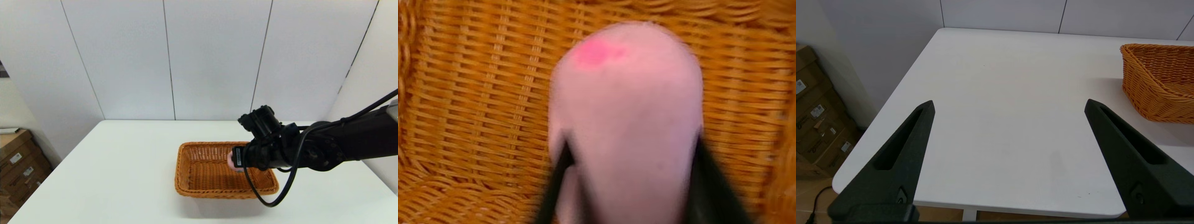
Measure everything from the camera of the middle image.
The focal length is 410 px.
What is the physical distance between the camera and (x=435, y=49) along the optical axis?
251mm

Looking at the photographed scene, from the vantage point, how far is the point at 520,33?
245mm

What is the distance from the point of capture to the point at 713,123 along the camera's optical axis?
0.739ft

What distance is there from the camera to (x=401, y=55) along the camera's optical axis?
247mm

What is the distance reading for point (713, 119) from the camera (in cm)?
22.6

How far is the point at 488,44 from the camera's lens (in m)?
0.248

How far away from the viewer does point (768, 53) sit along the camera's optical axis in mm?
223

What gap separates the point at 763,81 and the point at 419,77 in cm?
20.3

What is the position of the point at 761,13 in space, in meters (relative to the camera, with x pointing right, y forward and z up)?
(0.085, 0.216, 0.051)

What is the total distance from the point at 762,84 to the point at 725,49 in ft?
0.090

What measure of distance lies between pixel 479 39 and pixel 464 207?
10.0 centimetres

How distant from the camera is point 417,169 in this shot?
247 mm

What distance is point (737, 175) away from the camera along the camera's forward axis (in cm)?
22.3

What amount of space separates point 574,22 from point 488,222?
0.123 meters

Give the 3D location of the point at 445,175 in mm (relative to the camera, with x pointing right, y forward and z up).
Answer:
(-94, 246, -40)

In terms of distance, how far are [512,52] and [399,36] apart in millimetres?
69

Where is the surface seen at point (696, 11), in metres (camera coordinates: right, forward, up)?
(0.054, 0.226, 0.054)
